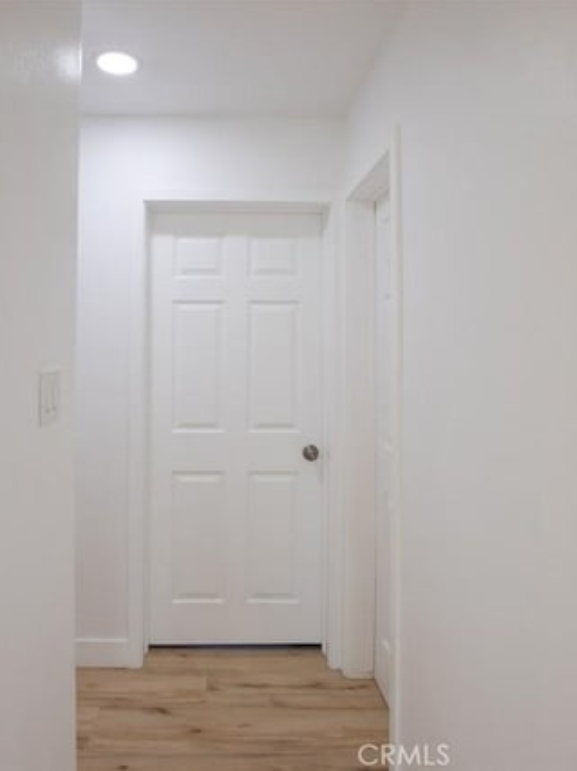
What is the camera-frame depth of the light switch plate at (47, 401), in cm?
120.2
